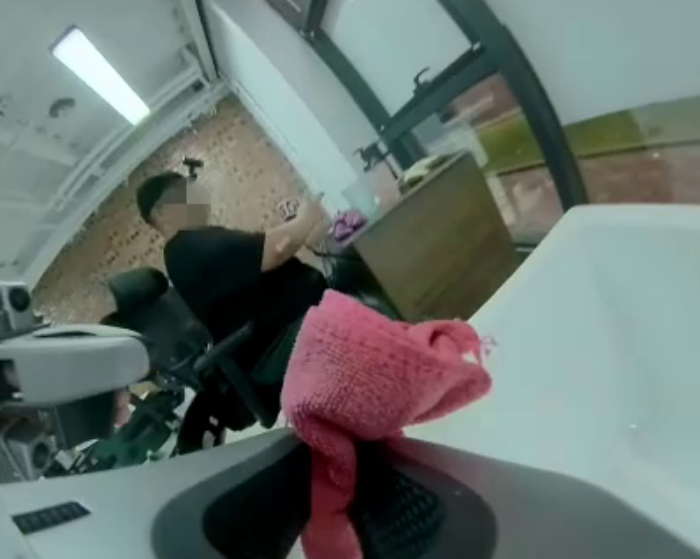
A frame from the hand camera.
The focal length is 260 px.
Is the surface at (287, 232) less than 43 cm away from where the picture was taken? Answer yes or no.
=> No.
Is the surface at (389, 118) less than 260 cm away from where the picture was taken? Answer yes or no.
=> Yes.
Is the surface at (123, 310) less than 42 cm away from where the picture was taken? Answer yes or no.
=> No.
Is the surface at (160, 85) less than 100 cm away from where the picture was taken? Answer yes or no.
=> No.
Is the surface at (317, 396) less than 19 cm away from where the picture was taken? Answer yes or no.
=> Yes.
